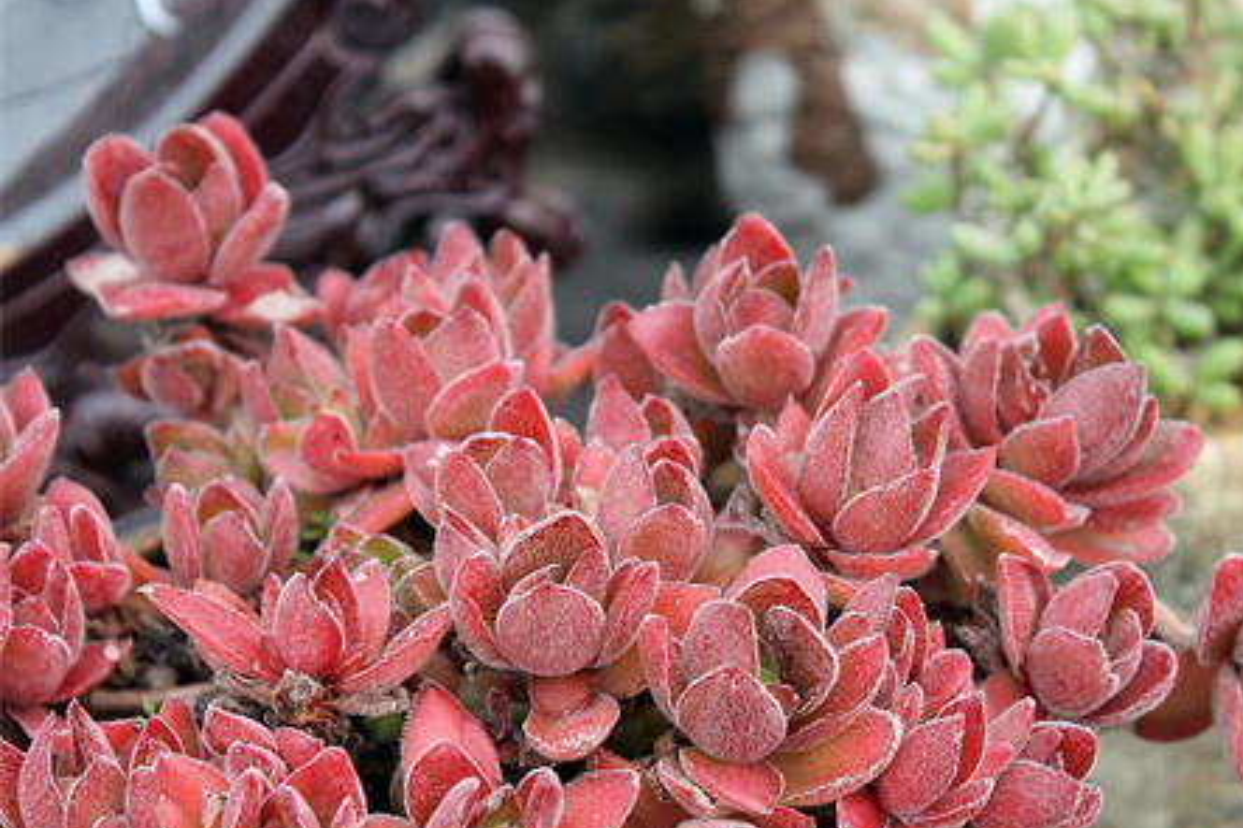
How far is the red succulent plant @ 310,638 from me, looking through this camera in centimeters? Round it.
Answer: 27 centimeters.
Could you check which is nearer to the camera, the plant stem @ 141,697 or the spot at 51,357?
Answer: The plant stem @ 141,697.
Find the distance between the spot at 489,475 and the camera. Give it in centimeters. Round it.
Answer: 29 centimeters.
